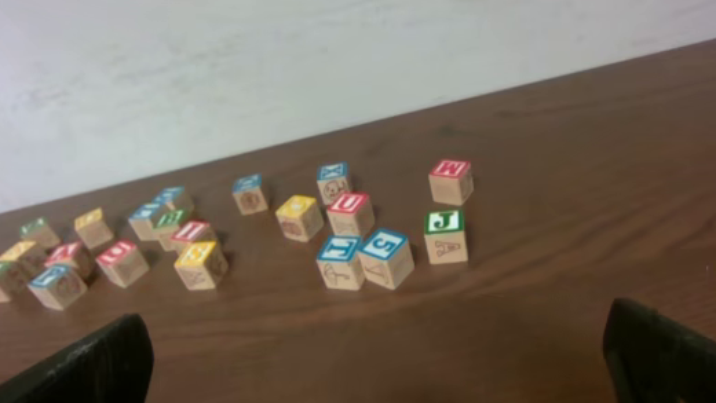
> How far apart, point to point, are the white wall at (344, 36) and the surface at (61, 143)?
A. 16.6 inches B. 30.4 inches
A. 16.6 inches
> What is the distance between the surface at (99, 132) and the surface at (193, 383), measured point to point?
A. 30.3 inches B. 52.9 inches C. 10.0 inches D. 17.4 inches
D. 17.4 inches
> Nearer to camera: the surface at (90, 32), or the surface at (346, 363)?
A. the surface at (90, 32) B. the surface at (346, 363)
B. the surface at (346, 363)
> Which is the far one, the surface at (711, 11) or the surface at (193, 383)?
A. the surface at (193, 383) B. the surface at (711, 11)
B. the surface at (711, 11)
